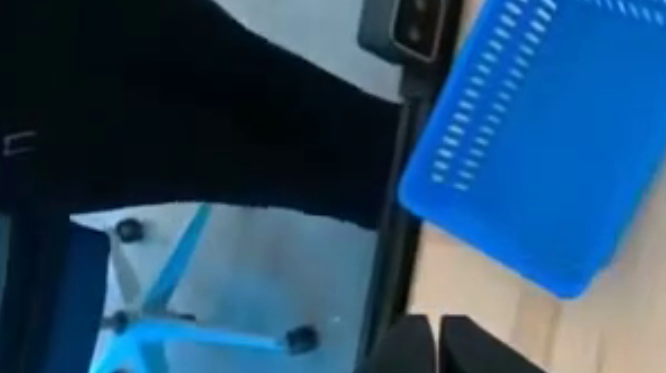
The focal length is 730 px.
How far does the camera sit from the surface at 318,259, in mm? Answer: Roughly 1499 millimetres.
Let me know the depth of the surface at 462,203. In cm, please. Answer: Estimated at 41.7 centimetres.
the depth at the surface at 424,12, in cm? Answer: 43.7 centimetres, roughly.
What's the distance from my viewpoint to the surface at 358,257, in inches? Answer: 56.3 inches.
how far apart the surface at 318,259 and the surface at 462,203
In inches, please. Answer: That's roughly 43.1 inches.
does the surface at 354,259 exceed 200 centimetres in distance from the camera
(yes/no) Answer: No.
